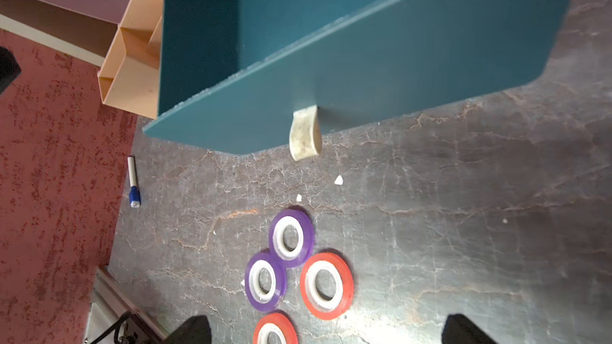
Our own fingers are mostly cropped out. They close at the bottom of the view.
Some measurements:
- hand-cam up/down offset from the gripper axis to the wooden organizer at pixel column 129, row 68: 6.9 cm up
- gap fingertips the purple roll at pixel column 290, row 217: 16.3 cm
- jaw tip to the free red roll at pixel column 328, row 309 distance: 13.1 cm
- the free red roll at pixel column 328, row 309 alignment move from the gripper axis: 0.4 cm to the right, 9.7 cm down
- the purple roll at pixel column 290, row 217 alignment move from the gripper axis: 3.3 cm to the left, 5.1 cm down
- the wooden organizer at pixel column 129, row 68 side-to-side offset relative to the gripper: 26.2 cm to the left
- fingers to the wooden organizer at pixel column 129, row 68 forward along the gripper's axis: 30.6 cm
